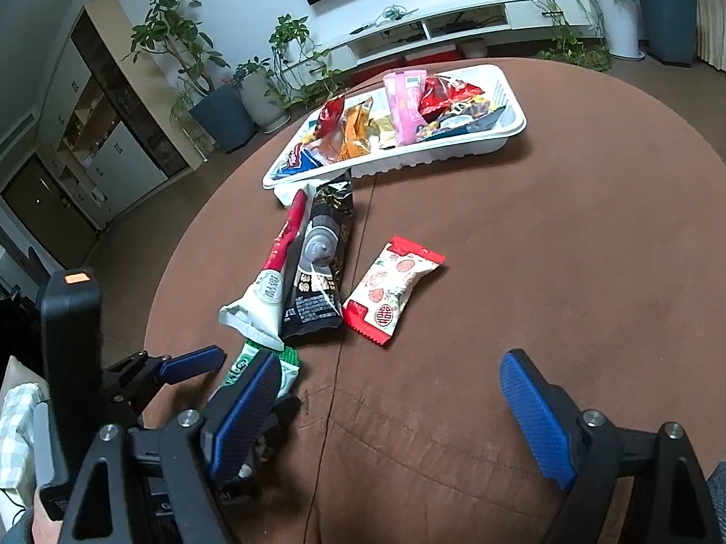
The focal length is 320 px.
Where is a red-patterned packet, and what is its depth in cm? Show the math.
Pixel: (394, 289)
Edges: (359, 333), (420, 245)
Span in pixels = sqrt((420 - 359)^2 + (333 - 245)^2) = 107 px
Real span: about 7.1 cm
Distance from the camera = focal length * real span / span in pixels = 320 * 7.1 / 107 = 21.2 cm
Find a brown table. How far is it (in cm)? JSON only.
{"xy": [621, 271], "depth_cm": 15.6}
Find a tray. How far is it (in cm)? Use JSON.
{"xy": [492, 145], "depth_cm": 26.0}
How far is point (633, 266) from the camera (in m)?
0.15
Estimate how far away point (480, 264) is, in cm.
20.1
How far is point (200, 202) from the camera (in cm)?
195.9
